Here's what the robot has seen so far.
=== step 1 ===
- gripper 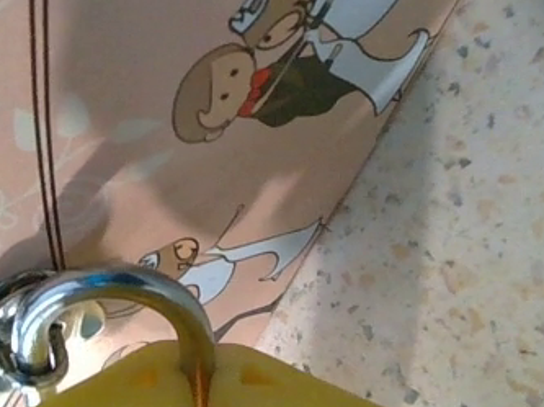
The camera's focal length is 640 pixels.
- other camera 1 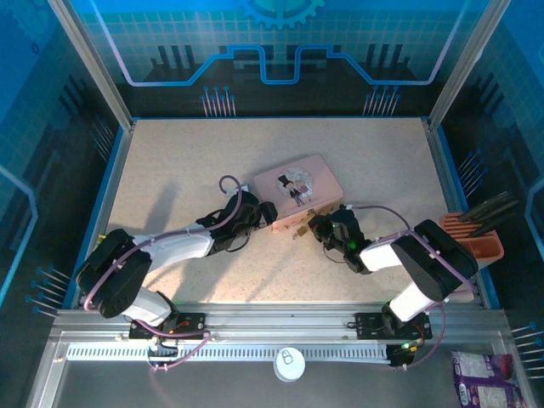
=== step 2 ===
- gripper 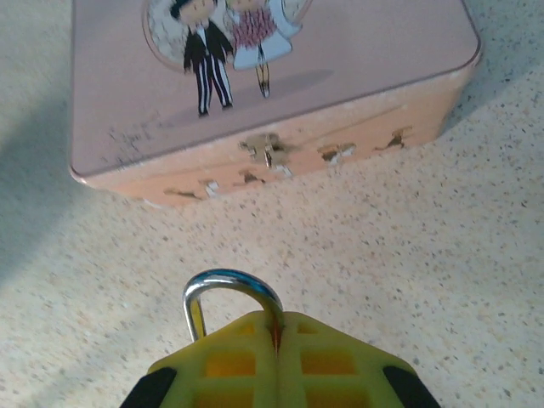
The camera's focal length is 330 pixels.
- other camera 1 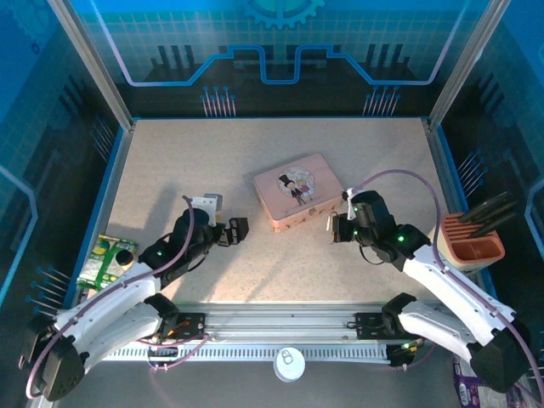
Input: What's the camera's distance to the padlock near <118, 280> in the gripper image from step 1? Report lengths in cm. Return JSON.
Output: {"value_cm": 7.4}
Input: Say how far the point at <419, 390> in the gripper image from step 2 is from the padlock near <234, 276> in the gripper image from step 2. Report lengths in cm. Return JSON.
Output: {"value_cm": 4.3}
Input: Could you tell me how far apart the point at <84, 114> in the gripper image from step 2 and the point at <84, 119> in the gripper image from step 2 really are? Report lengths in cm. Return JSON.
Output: {"value_cm": 0.3}
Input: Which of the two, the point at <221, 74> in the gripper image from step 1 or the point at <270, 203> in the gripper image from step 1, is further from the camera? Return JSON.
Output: {"value": "point at <270, 203> in the gripper image from step 1"}
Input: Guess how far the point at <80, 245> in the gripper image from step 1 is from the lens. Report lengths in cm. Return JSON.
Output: {"value_cm": 7.6}
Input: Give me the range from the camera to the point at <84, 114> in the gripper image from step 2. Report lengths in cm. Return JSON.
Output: {"value_cm": 21.5}
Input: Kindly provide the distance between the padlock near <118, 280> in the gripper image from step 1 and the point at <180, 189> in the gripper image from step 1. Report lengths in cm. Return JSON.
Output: {"value_cm": 1.4}
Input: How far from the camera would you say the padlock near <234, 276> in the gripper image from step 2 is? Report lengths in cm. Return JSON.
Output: {"value_cm": 7.9}
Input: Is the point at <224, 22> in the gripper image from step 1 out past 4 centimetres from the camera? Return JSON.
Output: {"value": true}
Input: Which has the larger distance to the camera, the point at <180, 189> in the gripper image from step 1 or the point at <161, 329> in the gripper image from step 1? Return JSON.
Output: {"value": "point at <161, 329> in the gripper image from step 1"}
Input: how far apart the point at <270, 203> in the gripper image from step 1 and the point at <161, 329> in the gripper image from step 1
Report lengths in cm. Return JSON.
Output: {"value_cm": 2.6}
